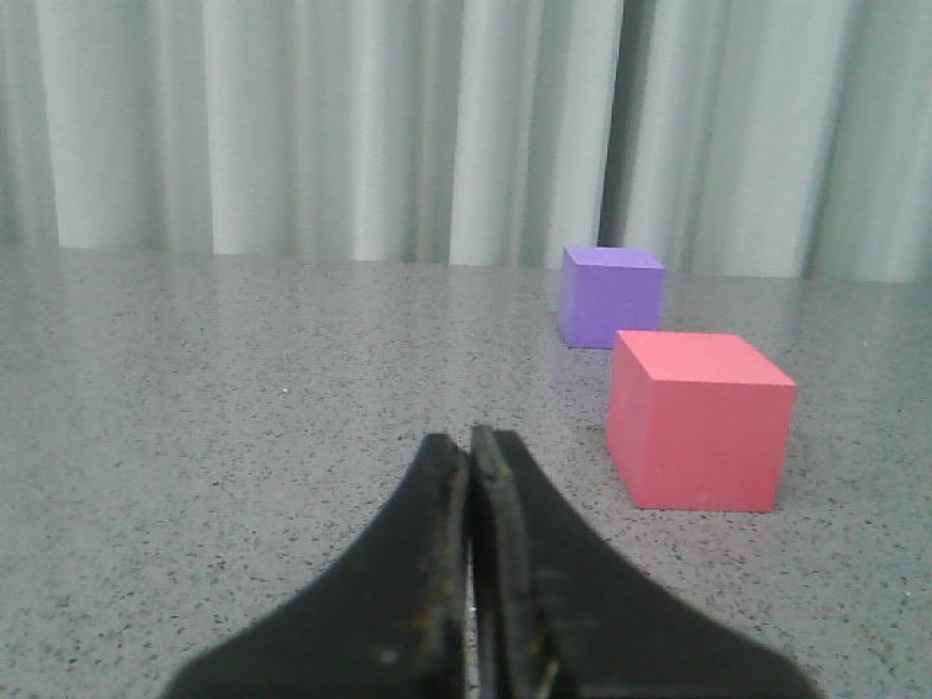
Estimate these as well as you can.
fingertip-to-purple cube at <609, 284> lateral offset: Right by 4 inches
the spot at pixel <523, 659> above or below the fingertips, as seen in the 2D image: Below
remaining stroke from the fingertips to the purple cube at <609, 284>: 14 inches
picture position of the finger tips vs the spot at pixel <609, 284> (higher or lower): Lower
